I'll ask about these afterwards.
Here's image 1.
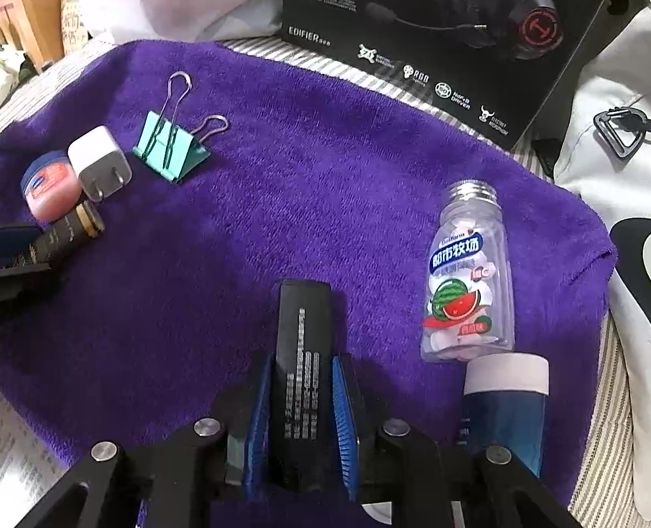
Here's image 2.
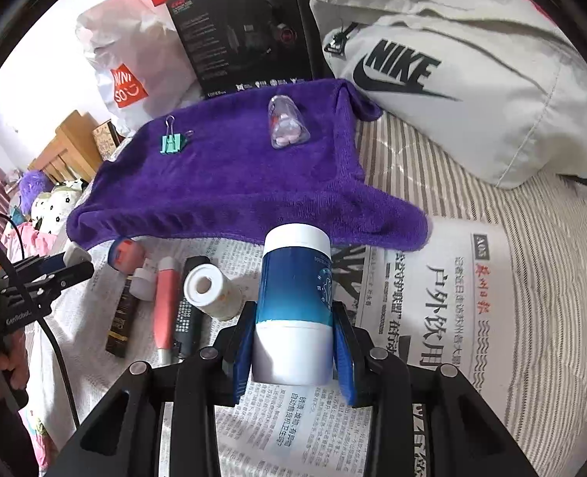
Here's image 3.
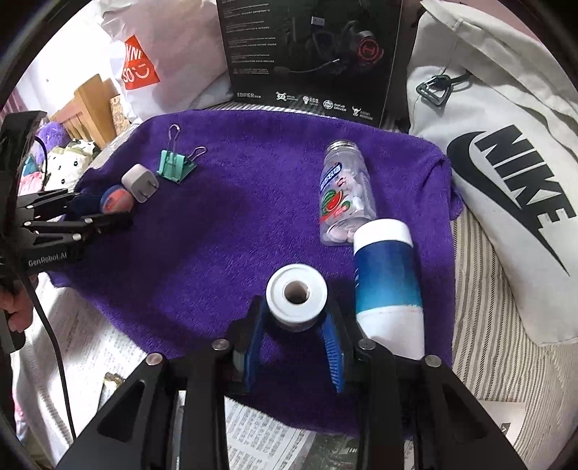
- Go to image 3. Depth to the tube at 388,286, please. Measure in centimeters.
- Around 9.6 centimetres
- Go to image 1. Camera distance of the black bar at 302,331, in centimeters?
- Around 12.1 centimetres
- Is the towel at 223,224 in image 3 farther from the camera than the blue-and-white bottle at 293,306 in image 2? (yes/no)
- Yes
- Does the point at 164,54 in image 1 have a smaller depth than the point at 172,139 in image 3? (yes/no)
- Yes
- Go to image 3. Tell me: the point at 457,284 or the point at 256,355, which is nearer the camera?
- The point at 256,355
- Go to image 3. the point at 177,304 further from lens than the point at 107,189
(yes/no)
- No
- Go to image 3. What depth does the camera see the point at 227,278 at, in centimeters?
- Around 13.7 centimetres
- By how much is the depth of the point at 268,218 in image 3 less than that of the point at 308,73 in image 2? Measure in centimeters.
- 14.5 centimetres
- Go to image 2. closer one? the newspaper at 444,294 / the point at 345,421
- The point at 345,421
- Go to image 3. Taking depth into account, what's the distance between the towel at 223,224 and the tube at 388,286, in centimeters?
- Around 11.9 centimetres
